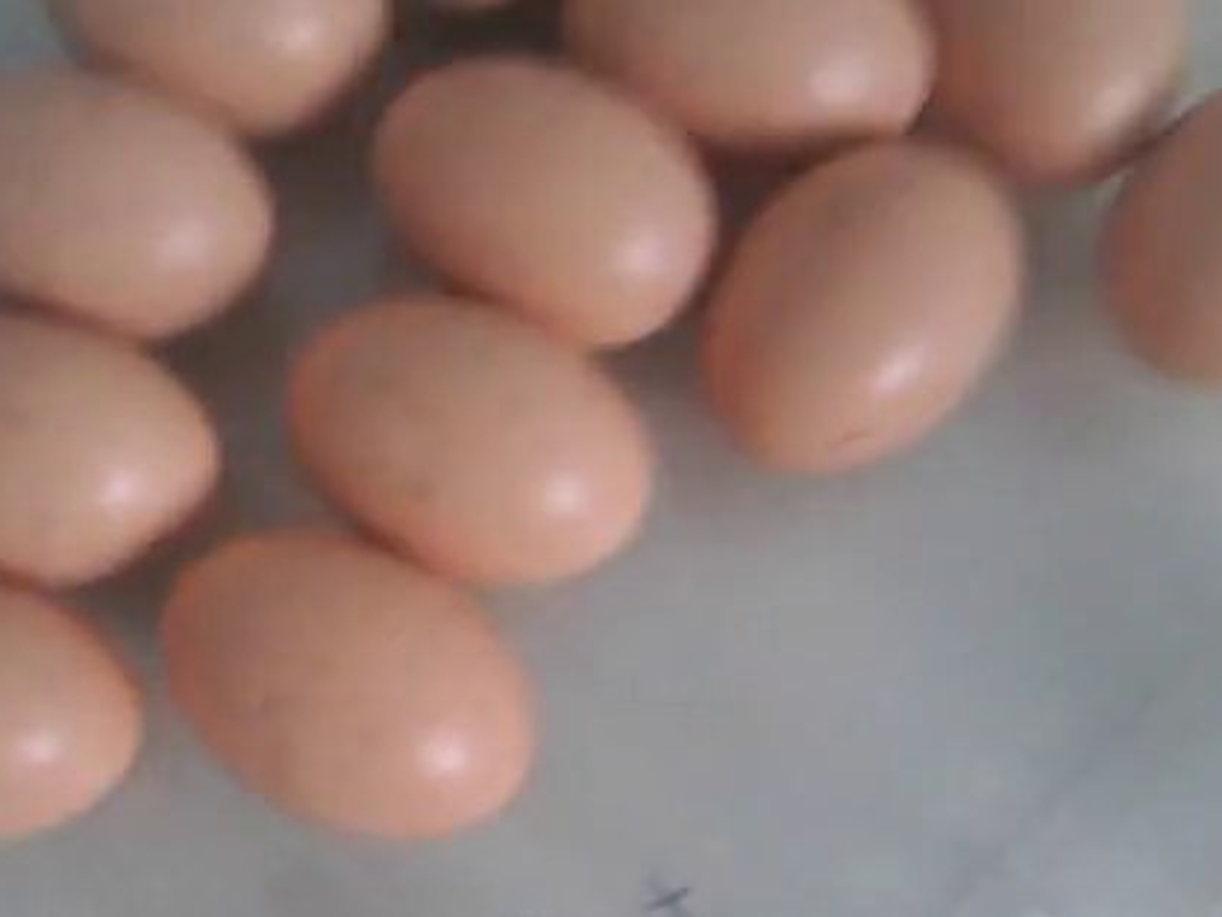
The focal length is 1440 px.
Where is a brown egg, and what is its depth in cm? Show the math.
Position in the image: (336, 671)
Endpoints: (164, 613), (530, 760)
Size in pixels = sqrt((530 - 164)**2 + (760 - 613)**2) = 394 px
Physical size ~ 5.8 cm
Distance = focal length * physical size / size in pixels = 1440 * 5.8 / 394 = 21.2 cm
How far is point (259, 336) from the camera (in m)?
0.26
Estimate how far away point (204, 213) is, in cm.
21.9
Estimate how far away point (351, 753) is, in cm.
20.0
